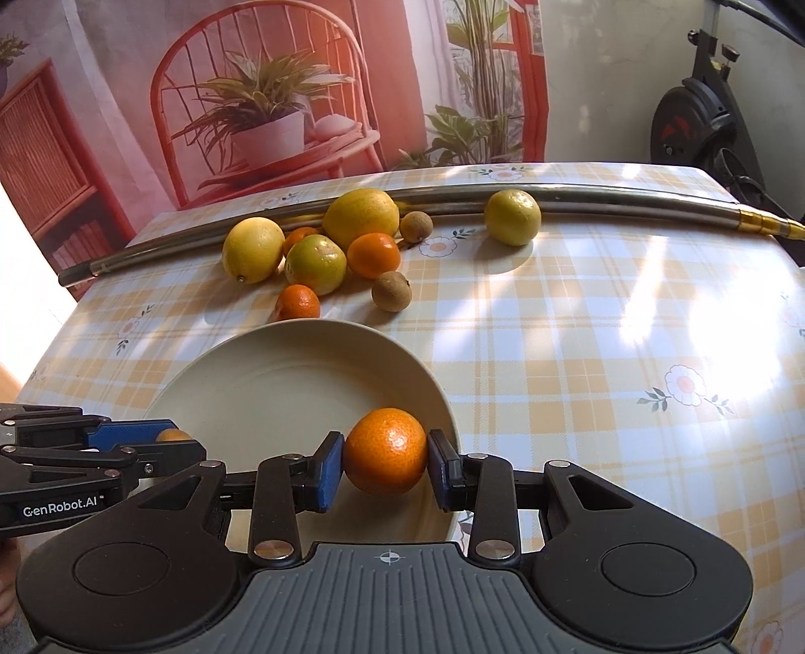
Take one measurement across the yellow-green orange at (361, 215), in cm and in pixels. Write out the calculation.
Real size ≈ 6.3 cm
Opposite edges: (323, 228), (396, 205)
Size in the image = √((396 − 323)² + (228 − 205)²) = 77 px
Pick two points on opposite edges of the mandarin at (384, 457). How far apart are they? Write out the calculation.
Real size ≈ 3.3 cm
Opposite edges: (384, 408), (384, 495)
Size in the image = 495 − 408 = 87 px
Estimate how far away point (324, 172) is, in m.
0.685
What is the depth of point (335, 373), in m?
0.223
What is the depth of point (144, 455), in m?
0.151
